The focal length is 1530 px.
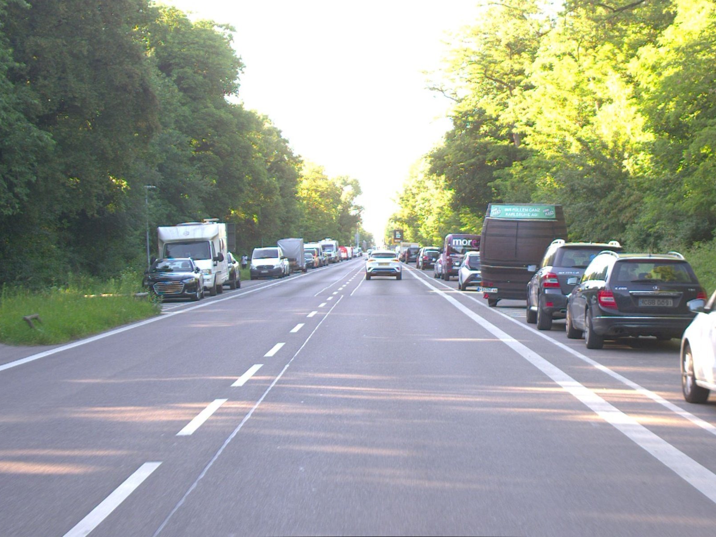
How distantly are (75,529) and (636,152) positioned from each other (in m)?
61.4

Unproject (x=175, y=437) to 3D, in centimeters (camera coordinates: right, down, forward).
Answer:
(-146, 135, 1228)

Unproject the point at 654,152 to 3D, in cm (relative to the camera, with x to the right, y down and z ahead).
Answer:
(1229, -478, 6330)

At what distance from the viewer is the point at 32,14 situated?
48379 mm

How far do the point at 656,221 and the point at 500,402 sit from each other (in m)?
43.5

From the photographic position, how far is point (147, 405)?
15.1 metres

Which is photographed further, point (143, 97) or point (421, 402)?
point (143, 97)

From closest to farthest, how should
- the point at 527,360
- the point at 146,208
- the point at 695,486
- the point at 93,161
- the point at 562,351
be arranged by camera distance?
the point at 695,486 < the point at 527,360 < the point at 562,351 < the point at 93,161 < the point at 146,208

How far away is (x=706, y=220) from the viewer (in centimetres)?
5311

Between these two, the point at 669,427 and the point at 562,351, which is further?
the point at 562,351

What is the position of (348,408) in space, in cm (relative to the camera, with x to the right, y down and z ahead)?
(-9, 131, 1446)

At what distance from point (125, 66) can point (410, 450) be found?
40451mm

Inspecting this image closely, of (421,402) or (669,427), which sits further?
(421,402)

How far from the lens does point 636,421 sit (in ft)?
44.6

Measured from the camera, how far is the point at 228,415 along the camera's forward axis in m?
13.8

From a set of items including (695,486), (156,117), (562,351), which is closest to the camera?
(695,486)

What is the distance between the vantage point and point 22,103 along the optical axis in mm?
44149

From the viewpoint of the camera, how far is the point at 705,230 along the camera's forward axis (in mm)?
52492

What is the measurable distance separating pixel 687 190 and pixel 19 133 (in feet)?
74.9

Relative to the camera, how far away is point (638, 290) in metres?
22.1

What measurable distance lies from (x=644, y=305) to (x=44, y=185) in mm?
30505

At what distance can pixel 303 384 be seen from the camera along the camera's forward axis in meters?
17.0

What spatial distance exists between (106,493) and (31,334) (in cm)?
1797
